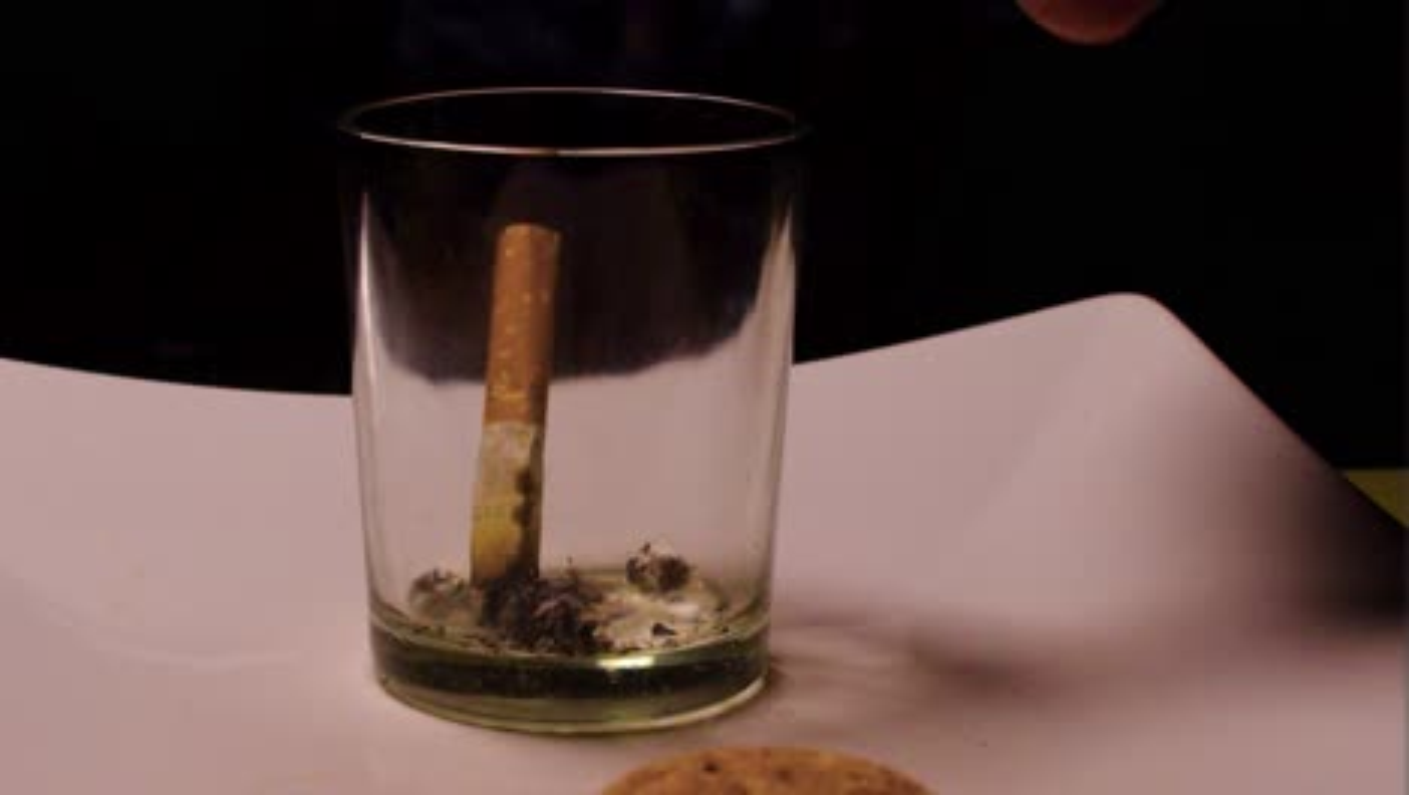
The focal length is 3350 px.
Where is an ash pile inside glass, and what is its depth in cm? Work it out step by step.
Pixel: (576, 609)
Opposite edges: (410, 609), (724, 603)
Size in the image = √((724 − 410)² + (609 − 603)²) = 314 px
Physical size ≈ 4.0 cm
Distance from the camera = focal length × physical size ÷ size in the image = 3350 × 4.0 ÷ 314 = 42.7 cm
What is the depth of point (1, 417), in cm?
51.7
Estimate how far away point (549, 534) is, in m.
0.434
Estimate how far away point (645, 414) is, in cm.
42.7
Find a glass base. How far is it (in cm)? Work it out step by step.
Pixel: (570, 682)
Opposite edges: (380, 679), (763, 685)
Size in the image = √((763 − 380)² + (685 − 679)²) = 383 px
Physical size ≈ 4.8 cm
Distance from the camera = focal length × physical size ÷ size in the image = 3350 × 4.8 ÷ 383 = 42.0 cm
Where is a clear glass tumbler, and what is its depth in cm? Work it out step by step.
Pixel: (570, 395)
Opposite edges: (570, 88), (570, 727)
Size in the image = 727 − 88 = 639 px
Physical size ≈ 8.1 cm
Distance from the camera = focal length × physical size ÷ size in the image = 3350 × 8.1 ÷ 639 = 42.5 cm
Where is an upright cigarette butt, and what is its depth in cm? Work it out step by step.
Pixel: (516, 405)
Opposite edges: (501, 579), (531, 224)
Size in the image = √((531 − 501)² + (579 − 224)²) = 356 px
Physical size ≈ 4.5 cm
Distance from the camera = focal length × physical size ÷ size in the image = 3350 × 4.5 ÷ 356 = 42.3 cm
